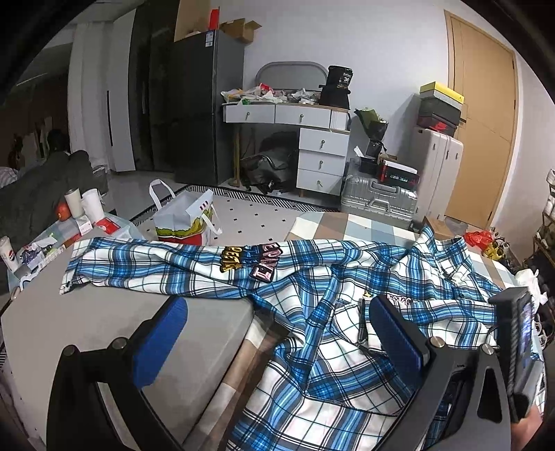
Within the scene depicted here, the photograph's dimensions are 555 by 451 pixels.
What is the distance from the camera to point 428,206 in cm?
116.7

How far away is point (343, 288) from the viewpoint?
314 millimetres

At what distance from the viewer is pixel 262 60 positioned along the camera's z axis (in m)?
1.378

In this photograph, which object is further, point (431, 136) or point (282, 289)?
point (431, 136)

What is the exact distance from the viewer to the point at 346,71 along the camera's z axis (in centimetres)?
98.7

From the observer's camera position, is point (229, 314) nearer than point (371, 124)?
Yes

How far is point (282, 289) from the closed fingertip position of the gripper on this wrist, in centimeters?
15.7

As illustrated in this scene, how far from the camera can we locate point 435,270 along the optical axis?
13.14 inches

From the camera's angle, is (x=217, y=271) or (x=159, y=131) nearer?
(x=217, y=271)

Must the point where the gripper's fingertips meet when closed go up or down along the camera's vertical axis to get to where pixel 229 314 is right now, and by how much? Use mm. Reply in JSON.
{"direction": "down", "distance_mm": 50}

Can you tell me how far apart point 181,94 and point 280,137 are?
929 millimetres

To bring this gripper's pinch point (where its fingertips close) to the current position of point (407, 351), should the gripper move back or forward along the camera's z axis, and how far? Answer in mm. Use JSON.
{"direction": "back", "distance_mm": 66}

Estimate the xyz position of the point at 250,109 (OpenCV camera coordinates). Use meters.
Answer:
(-0.188, -0.877, 1.269)

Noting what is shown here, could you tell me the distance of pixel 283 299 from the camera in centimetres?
26.5

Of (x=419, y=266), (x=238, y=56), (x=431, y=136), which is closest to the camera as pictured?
(x=419, y=266)

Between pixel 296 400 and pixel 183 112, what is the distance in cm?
189.8

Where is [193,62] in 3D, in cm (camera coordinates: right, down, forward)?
(-64.7, -133.8, 112.9)

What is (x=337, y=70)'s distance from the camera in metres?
1.008

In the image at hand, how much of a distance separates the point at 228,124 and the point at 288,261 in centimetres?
156.0

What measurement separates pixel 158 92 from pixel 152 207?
108.9cm

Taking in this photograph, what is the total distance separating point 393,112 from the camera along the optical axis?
1.303 meters

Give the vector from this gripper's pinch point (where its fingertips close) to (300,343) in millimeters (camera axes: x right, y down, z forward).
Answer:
(27, 88, 94)

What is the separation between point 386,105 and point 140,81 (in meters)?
2.283

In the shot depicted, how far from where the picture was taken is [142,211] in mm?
1371

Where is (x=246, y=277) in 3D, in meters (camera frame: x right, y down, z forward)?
(-0.044, 0.056, 0.294)

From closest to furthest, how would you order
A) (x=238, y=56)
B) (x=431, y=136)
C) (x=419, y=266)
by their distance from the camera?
(x=419, y=266) < (x=431, y=136) < (x=238, y=56)

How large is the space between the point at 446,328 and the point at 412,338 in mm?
294
